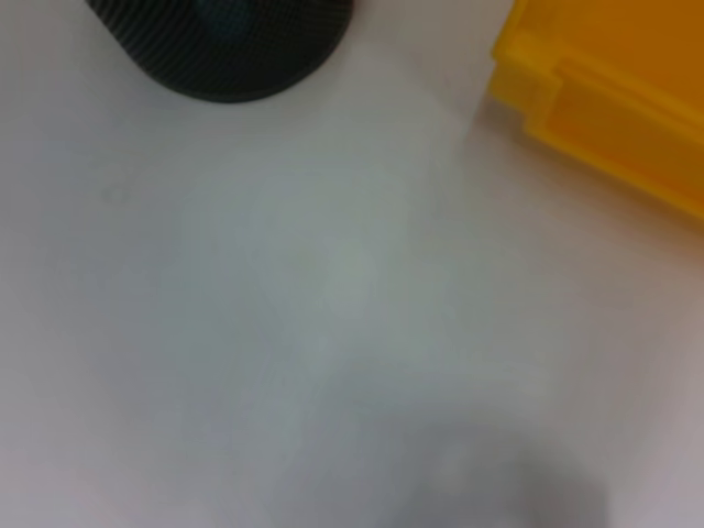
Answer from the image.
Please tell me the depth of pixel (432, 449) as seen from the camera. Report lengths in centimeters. 19.5 cm
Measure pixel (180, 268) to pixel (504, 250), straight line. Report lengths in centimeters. 9.8 cm
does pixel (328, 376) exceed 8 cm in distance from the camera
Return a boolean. True
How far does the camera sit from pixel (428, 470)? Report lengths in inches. 7.7 in
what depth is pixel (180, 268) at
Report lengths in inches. 8.0 in
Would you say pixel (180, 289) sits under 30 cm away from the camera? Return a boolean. True
